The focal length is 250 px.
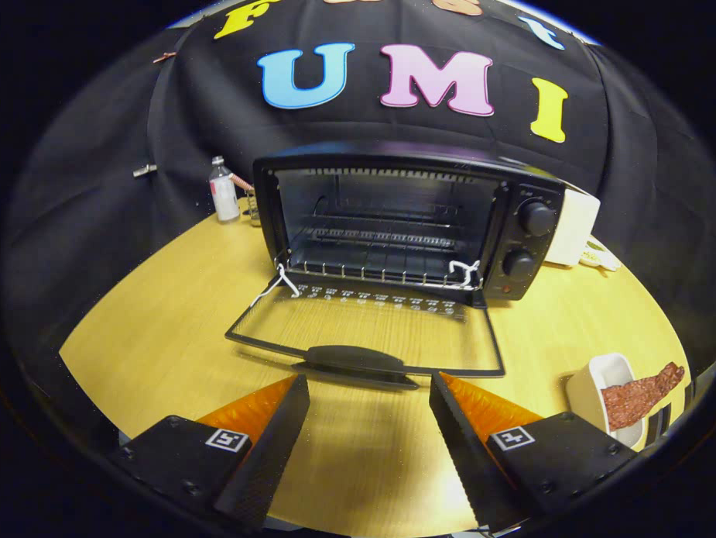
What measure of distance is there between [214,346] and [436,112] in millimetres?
842

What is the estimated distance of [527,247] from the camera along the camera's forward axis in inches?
9.30

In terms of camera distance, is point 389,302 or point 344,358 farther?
point 389,302

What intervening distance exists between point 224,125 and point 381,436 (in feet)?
3.14

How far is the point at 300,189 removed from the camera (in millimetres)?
318

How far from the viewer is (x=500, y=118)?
22.44 inches

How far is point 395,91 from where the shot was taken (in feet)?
1.89

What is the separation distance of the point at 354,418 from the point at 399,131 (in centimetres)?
79.3

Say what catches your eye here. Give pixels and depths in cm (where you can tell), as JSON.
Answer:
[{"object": "wooden table", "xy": [159, 329], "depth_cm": 27.6}, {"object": "door handle", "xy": [356, 360], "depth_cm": 19.3}, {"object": "white dish", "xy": [601, 381]}]

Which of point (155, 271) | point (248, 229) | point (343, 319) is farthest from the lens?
point (248, 229)

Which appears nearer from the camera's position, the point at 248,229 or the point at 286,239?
the point at 286,239

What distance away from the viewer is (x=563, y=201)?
0.625ft

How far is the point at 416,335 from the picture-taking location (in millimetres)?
268

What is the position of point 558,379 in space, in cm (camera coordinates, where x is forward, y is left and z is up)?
(18.4, -21.8, -13.6)

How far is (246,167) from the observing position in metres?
0.72

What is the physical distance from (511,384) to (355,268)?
232mm

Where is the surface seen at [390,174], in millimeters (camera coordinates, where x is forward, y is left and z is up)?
(218, -29, 101)

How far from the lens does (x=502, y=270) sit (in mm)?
260
